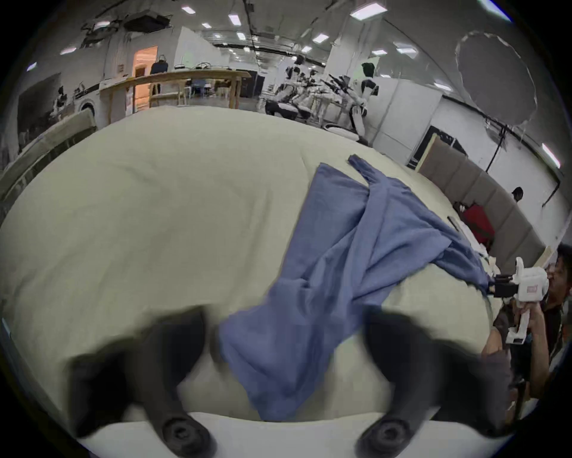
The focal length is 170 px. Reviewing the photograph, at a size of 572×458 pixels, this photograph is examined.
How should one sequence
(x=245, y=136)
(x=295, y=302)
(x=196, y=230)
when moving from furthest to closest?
(x=245, y=136), (x=196, y=230), (x=295, y=302)

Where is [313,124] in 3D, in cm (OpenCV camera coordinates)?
(66.8, -255.8, 357.0)

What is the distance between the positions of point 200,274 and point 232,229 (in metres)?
0.06

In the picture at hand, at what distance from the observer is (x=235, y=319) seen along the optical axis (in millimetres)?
104

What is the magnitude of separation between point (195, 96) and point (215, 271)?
23.024 feet

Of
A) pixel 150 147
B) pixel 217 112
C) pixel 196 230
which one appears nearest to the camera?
pixel 196 230

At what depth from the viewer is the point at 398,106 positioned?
209.6 centimetres

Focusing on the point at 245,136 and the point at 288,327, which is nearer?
the point at 288,327

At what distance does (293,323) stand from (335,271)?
0.07m

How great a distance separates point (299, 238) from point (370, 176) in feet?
1.12

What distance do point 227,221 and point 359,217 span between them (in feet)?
0.59

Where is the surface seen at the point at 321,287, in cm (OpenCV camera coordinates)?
(3.0, 5.0, 13.9)

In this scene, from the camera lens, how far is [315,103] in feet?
11.91

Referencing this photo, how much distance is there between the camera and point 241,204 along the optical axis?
0.20 metres

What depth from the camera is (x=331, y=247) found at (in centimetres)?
17.9

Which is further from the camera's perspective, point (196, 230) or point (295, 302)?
point (196, 230)

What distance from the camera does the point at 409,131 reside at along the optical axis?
6.650ft

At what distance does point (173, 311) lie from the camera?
0.314 feet

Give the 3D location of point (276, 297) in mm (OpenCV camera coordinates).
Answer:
(-7, 53, 125)

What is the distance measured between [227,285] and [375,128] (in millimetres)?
3849

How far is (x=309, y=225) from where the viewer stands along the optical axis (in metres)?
0.20

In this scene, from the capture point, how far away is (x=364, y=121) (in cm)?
299.1

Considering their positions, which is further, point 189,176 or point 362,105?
point 362,105
